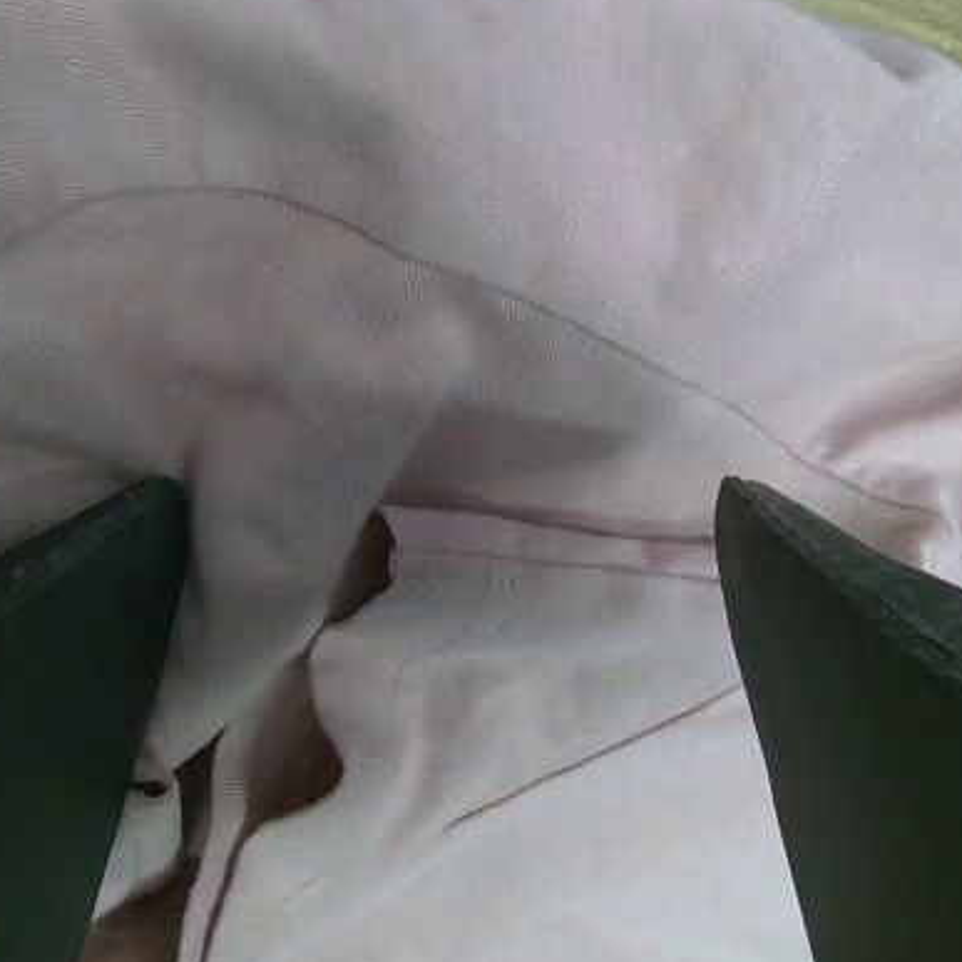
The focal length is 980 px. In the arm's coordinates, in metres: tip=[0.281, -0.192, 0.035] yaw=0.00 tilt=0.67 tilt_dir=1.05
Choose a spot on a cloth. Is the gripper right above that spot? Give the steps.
Cloth: at (500, 232)
Where the gripper would land: (419, 463)
Gap right in the picture ≈ 0.013 m
Gap up in the picture ≈ 0.039 m
Picture right, in the arm's axes = (cos(yaw), sin(yaw)) = (cos(0.00), sin(0.00)) = (1.000, 0.000)
Picture up, in the arm's axes = (-sin(yaw), cos(yaw)) = (0.000, 1.000)
Move = gap right × picture right + gap up × picture up = 0.013 × (1.000, 0.000) + 0.039 × (0.000, 1.000) = (0.013, 0.039) m
Goal = tip + move = (0.281, -0.192) + (0.013, 0.039) = (0.294, -0.153) m
Distance to move = √(0.013² + 0.039²) = 0.041 m
Lined up (within 0.02 m)? 0.041 ≥ 0.02, so no
